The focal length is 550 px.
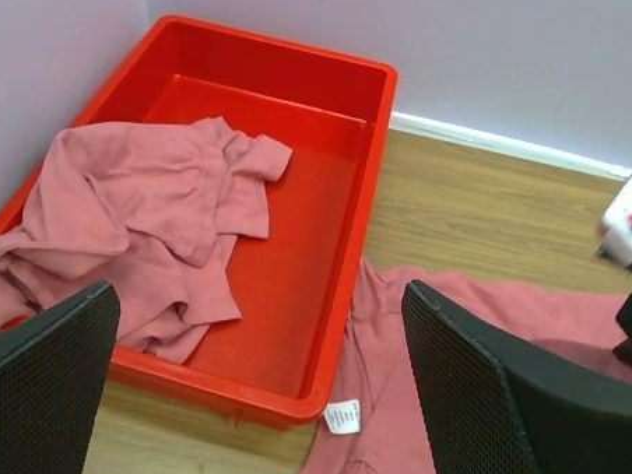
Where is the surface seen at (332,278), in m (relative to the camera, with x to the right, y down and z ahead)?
(0.015, 0.039, 0.521)

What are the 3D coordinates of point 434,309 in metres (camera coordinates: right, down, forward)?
(0.027, 0.017, 0.127)

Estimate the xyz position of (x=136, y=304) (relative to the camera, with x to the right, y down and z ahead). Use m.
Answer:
(-0.143, 0.053, 0.428)

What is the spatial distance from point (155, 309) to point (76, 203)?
10.3cm

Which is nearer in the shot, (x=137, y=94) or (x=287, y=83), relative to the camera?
(x=137, y=94)

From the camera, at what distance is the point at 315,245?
21.72 inches

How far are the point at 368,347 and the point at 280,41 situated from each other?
0.371 m

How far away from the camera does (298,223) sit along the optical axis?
22.33 inches

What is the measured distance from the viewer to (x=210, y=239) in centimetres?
50.2

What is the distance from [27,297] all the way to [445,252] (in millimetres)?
392

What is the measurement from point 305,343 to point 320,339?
2.02 inches

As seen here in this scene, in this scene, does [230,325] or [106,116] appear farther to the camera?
[106,116]

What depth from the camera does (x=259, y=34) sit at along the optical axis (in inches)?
26.41

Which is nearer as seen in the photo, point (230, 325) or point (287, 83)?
point (230, 325)

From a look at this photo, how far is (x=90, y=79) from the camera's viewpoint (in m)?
0.556

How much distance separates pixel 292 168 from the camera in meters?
0.616

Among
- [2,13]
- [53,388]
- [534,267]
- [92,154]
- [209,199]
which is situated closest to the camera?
[53,388]

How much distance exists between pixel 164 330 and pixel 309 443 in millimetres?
144

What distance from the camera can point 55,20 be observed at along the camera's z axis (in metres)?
0.469

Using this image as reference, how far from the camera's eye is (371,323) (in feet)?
1.635

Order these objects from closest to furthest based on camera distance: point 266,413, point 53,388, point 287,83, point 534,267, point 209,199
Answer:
point 53,388, point 266,413, point 209,199, point 534,267, point 287,83

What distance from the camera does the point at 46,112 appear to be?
48.7 cm

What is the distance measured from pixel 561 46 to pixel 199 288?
473 millimetres
